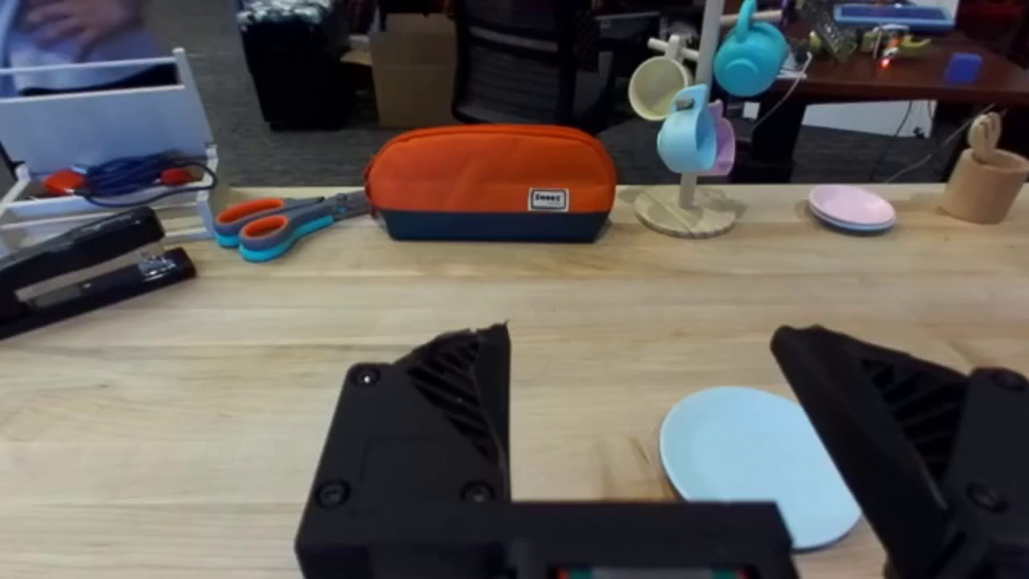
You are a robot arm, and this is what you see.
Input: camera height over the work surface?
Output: It's 29.5 cm up.
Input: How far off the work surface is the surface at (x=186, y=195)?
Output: It's 3.8 cm up.
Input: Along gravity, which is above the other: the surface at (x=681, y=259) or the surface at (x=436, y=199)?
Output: The surface at (x=436, y=199) is higher.
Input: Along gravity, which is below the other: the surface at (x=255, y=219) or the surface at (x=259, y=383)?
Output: The surface at (x=259, y=383) is lower.
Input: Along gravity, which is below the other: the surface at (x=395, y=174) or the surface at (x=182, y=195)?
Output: The surface at (x=182, y=195) is lower.
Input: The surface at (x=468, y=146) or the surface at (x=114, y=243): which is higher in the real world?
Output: It's the surface at (x=468, y=146).
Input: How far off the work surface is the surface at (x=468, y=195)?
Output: It's 4.8 cm up.
